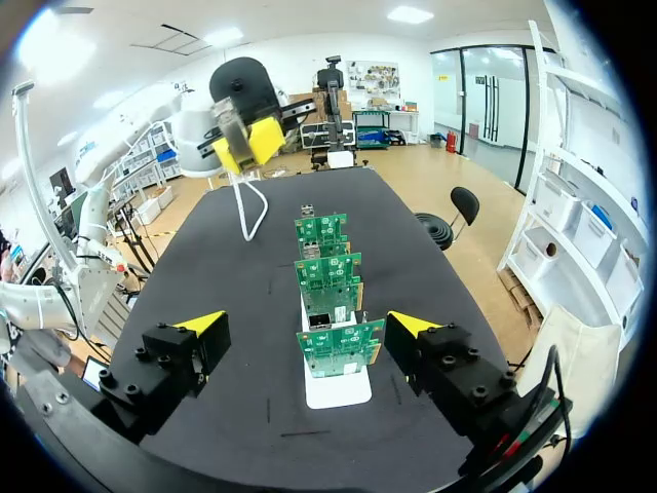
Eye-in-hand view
* **the network port at (320, 320) range from camera:** 0.15 meters
* **the surface at (149, 165) observed depth:** 2.78 meters
* **distant one of the surface at (211, 70), the surface at (436, 192):** the surface at (211, 70)
* **the surface at (167, 242)–the network port at (320, 320) distance:** 2.42 meters
* **sensor-to-surface at (494, 184) distance:** 2.21 meters
* **the surface at (205, 244) depth from viewpoint:** 0.50 meters
* **measured depth of the surface at (249, 85):** 0.18 meters
